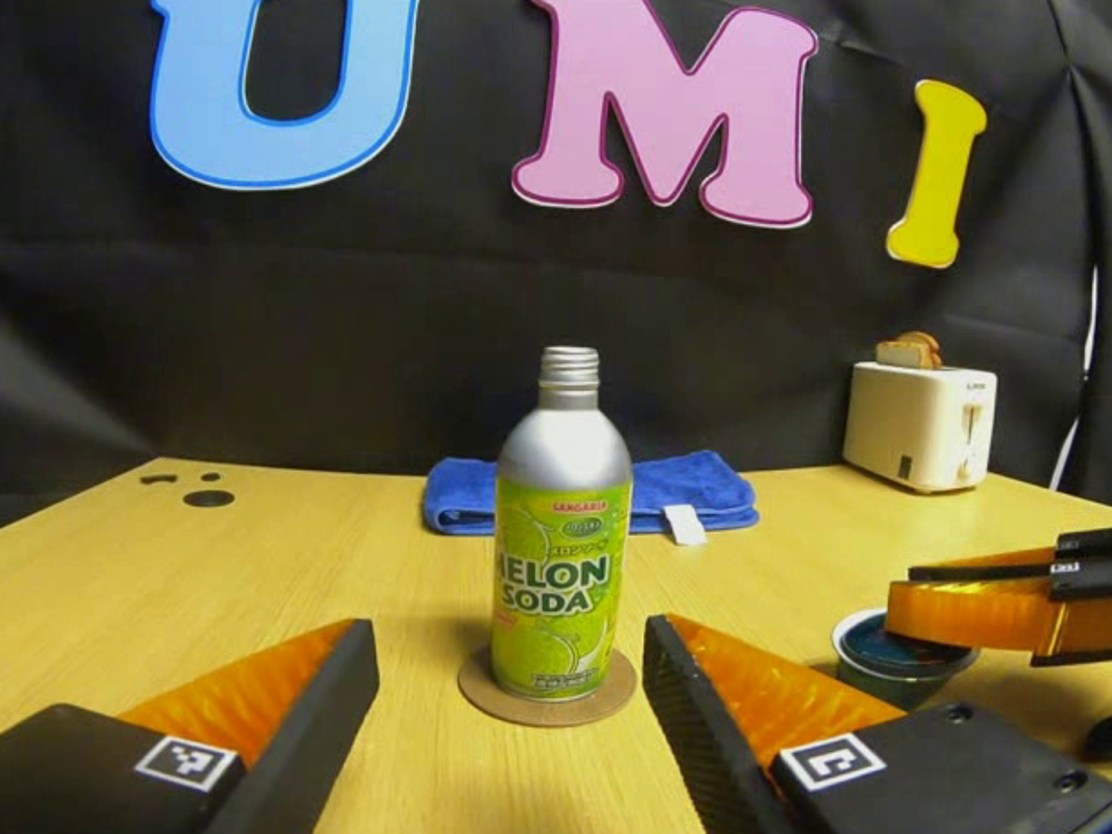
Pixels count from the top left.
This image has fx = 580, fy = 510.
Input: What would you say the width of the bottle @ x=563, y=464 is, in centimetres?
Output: approx. 5.5 centimetres
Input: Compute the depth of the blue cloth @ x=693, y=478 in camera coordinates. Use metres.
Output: approx. 0.545 metres
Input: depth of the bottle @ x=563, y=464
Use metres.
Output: approx. 0.225 metres
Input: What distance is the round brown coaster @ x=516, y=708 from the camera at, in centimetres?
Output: approx. 22.9 centimetres
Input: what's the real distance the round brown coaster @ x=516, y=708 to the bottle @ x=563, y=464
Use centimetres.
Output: approx. 14.2 centimetres
